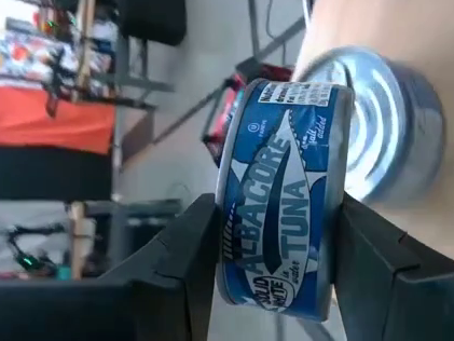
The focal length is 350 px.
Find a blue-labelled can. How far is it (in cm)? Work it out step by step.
Location: (281, 173)
Edge pixels: (265, 309), (293, 82)
Size in the image = sqrt((293 - 265)**2 + (309 - 82)**2) = 229 px
Actual size ~ 6.3 cm
Depth = focal length * actual size / size in the image = 350 * 6.3 / 229 = 9.6 cm
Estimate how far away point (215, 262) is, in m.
0.091
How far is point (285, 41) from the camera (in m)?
1.374
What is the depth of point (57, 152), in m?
2.409
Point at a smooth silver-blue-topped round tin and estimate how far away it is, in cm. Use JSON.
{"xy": [397, 142], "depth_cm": 15.5}
